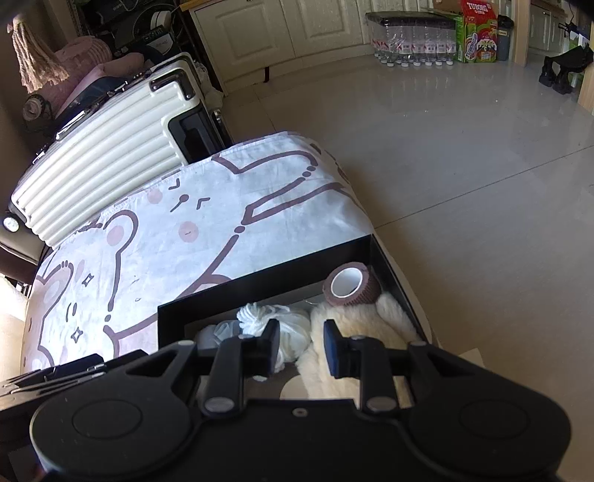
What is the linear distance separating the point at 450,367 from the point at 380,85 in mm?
1077

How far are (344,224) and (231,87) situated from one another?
1129 mm

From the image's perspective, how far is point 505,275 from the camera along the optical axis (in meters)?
0.401

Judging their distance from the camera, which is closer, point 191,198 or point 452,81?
point 191,198

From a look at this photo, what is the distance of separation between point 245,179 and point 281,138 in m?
0.107

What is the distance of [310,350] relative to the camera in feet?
0.658

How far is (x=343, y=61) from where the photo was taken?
1.064 meters

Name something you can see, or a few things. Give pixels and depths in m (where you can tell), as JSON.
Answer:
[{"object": "cream ribbed suitcase", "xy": [108, 148], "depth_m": 0.367}, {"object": "brown tape roll", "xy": [351, 284], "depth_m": 0.222}, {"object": "tiled floor", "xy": [445, 156], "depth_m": 0.590}, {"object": "black open box", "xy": [222, 292], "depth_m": 0.229}, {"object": "bear-print cloth", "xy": [208, 222], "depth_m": 0.366}, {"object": "red-green carton", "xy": [479, 33]}]

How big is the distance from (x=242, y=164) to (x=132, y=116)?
213 mm

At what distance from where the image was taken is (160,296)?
1.024 feet

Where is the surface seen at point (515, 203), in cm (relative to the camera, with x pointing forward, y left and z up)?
(47.4, -47.5, 12.0)

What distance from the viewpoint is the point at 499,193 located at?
0.498m

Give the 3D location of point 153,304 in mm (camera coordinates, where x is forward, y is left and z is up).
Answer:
(309, 188, -59)

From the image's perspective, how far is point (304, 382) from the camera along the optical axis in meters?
0.192

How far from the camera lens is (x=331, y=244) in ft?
0.998

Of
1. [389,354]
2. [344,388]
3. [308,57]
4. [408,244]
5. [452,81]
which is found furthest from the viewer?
[308,57]

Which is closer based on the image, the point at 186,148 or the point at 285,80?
the point at 186,148

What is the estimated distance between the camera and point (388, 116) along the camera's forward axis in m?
0.726
